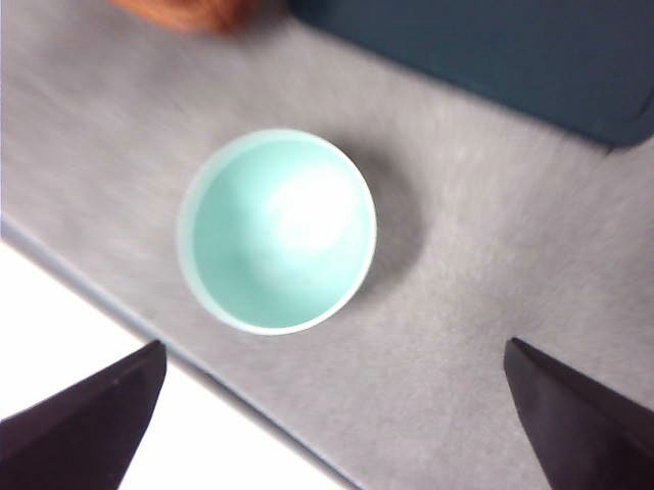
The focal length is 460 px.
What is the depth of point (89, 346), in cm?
35.5
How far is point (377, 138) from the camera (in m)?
0.325
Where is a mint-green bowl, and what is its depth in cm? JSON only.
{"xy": [278, 230], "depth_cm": 32.9}
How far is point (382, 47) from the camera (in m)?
0.330
